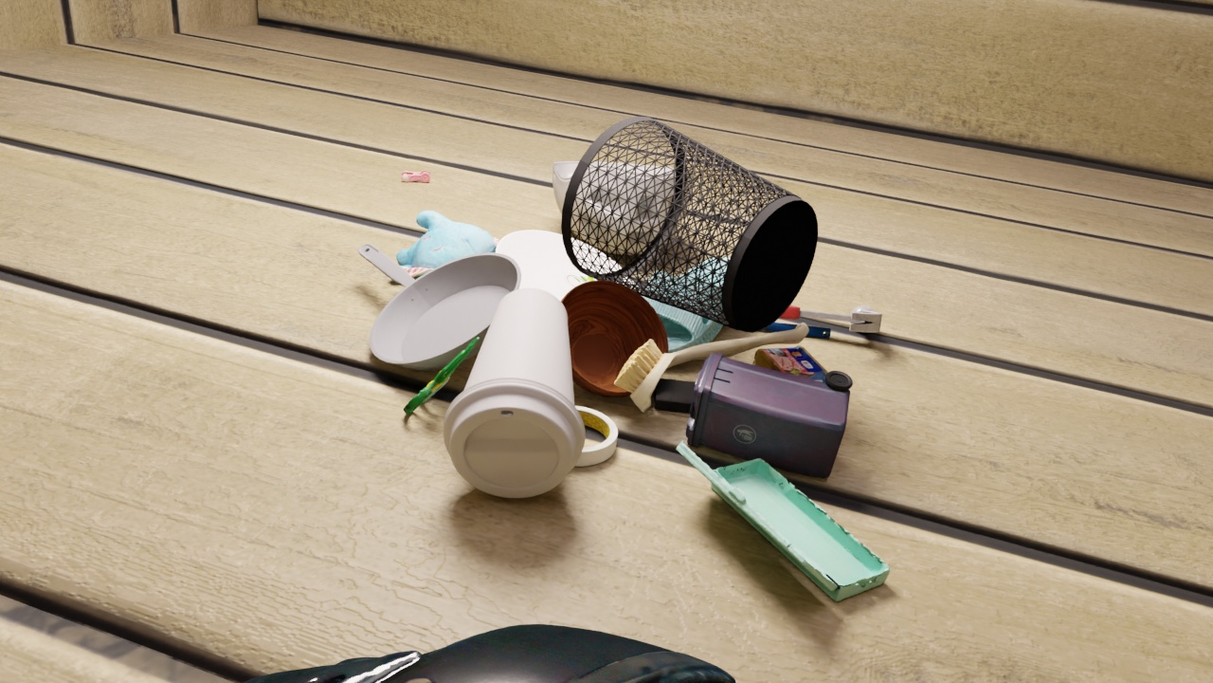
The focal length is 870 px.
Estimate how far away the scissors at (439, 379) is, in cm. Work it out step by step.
Opposite edges: (482, 337), (405, 415)
Actual size parallel to the image plane ≈ 11.8 cm
Size in pixels = √((482 - 405)² + (415 - 337)²) = 110 px
Distance = focal length · actual size / size in pixels = 870 · 11.8 / 110 = 93.3 cm
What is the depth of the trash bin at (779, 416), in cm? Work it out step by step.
Opposite edges: (692, 402), (845, 428)
Actual size parallel to the image plane ≈ 16.8 cm
Size in pixels = √((845 - 692)² + (428 - 402)²) = 155 px
Distance = focal length · actual size / size in pixels = 870 · 16.8 / 155 = 94.3 cm
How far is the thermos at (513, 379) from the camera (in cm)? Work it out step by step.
Opposite edges: (516, 289), (516, 497)
Actual size parallel to the image plane ≈ 20.9 cm
Size in pixels = 497 - 289 = 208 px
Distance = focal length · actual size / size in pixels = 870 · 20.9 / 208 = 87.4 cm
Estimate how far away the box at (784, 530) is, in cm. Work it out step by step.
Opposite edges: (682, 442), (859, 594)
Actual size parallel to the image plane ≈ 21.6 cm
Size in pixels = √((859 - 682)² + (594 - 442)²) = 233 px
Distance = focal length · actual size / size in pixels = 870 · 21.6 / 233 = 80.7 cm
